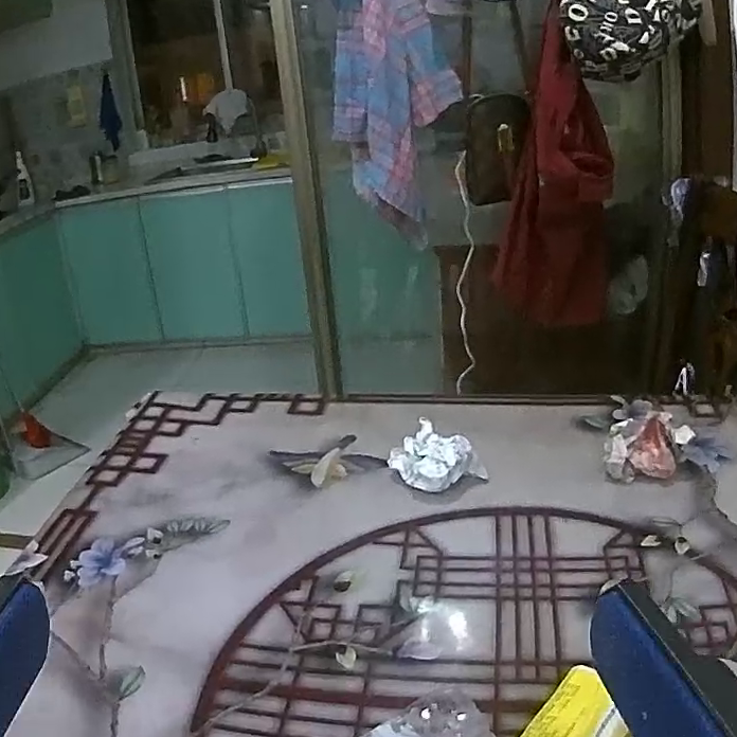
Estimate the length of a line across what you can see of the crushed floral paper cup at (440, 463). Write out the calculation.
True size ≈ 6.4 cm
Edges: (418, 489), (465, 436)
Size in the image = sqrt((465 - 418)^2 + (489 - 436)^2) = 71 px
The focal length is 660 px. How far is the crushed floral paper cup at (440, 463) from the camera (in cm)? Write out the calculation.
Distance from the camera = focal length * true size / size in the image = 660 * 6.4 / 71 = 59.5 cm
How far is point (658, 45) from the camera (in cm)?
74.1
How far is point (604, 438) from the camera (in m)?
0.634
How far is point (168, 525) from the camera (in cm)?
59.4
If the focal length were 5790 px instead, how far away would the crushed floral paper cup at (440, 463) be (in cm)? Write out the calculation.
Distance from the camera = focal length * true size / size in the image = 5790 * 6.4 / 71 = 521.9 cm
